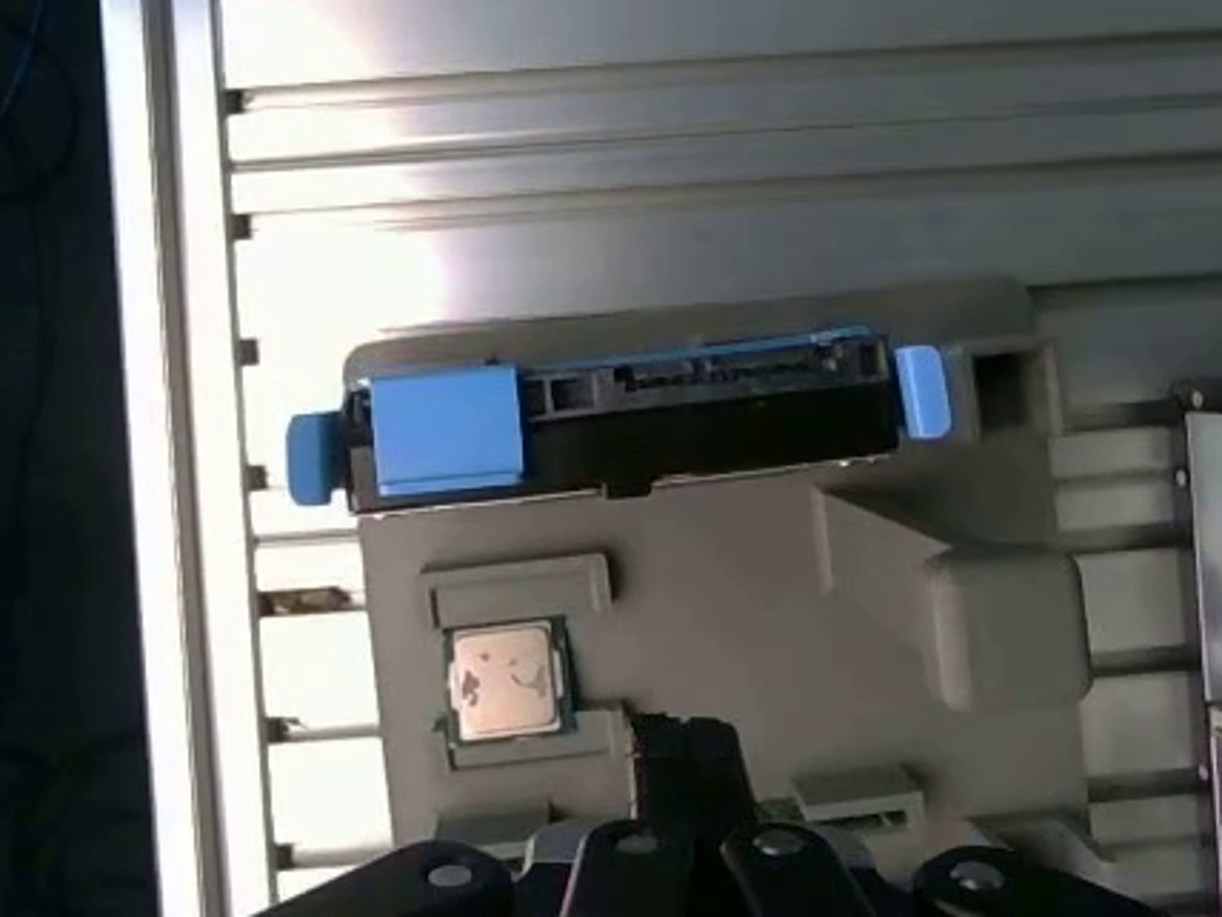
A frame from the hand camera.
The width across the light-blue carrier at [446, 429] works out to 2.3 centimeters.
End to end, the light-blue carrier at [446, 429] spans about 11.3 centimeters.
